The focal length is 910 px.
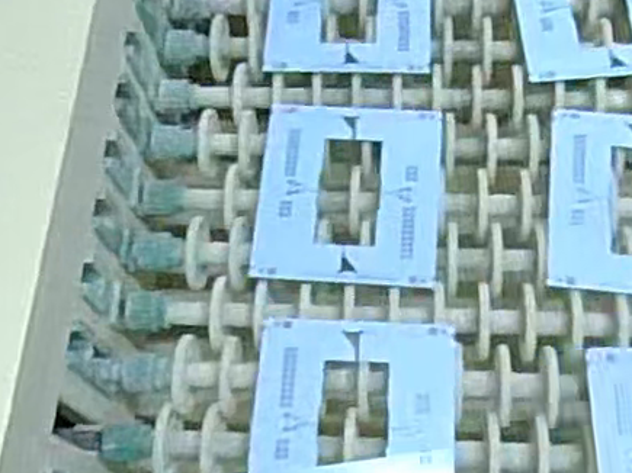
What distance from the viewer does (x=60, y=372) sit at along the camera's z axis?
44.0 centimetres

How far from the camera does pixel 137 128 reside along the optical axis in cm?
53.2

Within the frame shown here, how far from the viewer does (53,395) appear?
0.432m

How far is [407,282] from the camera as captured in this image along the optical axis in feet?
1.596

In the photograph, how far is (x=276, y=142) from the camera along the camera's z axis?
527mm

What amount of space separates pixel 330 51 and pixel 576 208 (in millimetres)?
175

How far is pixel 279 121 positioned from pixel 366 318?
129 mm

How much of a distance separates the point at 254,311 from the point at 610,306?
0.192m

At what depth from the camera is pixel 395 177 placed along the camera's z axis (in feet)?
1.673

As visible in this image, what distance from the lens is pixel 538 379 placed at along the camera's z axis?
1.557 ft

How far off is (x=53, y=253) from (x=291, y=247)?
13.0 cm

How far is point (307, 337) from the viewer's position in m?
0.478

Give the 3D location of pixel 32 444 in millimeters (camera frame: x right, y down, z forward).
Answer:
(-124, 91, 415)

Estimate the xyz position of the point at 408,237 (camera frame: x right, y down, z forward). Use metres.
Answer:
(0.052, 0.000, 0.497)

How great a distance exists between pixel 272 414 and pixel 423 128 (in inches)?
7.12

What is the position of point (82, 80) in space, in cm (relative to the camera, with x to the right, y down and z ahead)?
(-11.5, -7.8, 45.3)

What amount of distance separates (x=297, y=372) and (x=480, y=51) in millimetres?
226

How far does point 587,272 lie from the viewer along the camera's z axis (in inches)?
19.00
